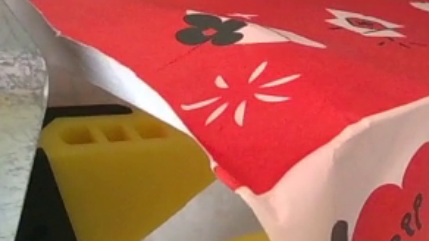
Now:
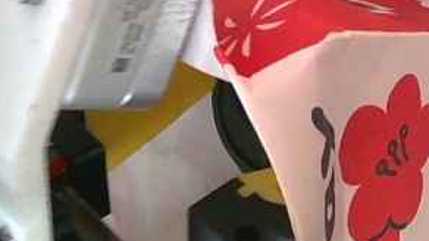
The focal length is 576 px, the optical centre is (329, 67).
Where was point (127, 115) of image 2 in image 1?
moved
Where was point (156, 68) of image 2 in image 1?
moved
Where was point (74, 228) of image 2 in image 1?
moved
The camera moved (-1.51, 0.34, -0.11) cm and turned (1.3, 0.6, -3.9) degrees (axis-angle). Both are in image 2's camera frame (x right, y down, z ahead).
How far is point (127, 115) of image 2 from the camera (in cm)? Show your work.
In image 1: it moved, so can't triangulate
Depth by eye ≈ 20.5 cm
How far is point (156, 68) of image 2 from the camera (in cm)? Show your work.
In image 1: it moved, so can't triangulate
Depth by eye ≈ 12.8 cm
